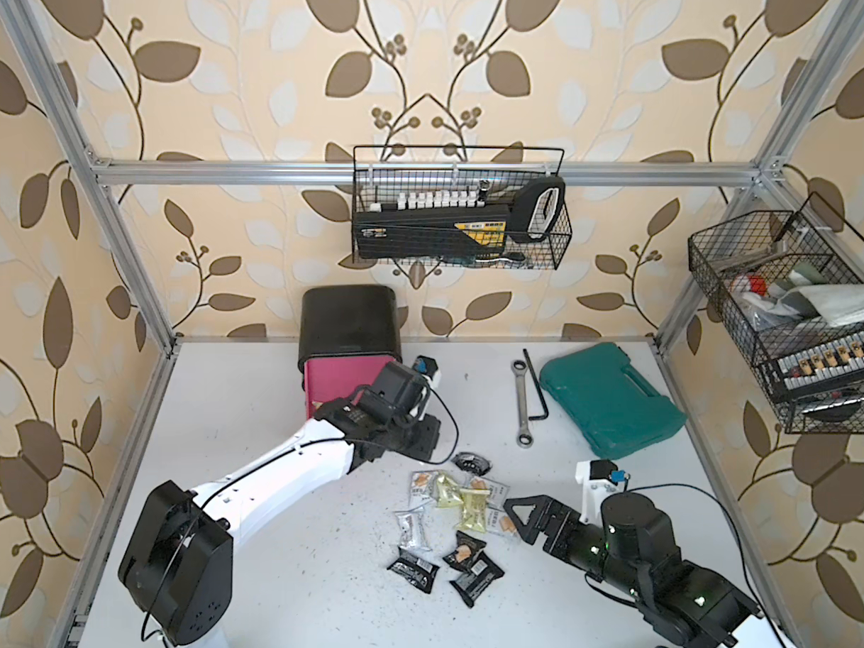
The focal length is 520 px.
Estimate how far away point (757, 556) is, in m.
0.951
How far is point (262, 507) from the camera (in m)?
0.495
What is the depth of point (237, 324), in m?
1.236
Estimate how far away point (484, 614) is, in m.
0.844
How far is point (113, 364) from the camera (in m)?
1.059
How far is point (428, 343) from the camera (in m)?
1.257
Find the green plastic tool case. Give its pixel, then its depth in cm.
(616, 409), 104.4 cm
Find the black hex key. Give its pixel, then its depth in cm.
(525, 351), 120.6 cm
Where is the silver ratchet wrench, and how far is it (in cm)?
(520, 366), 117.1 cm
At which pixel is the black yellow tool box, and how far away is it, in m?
(481, 222), 0.827 m
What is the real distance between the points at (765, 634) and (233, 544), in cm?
51.7
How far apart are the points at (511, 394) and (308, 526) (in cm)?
51.5
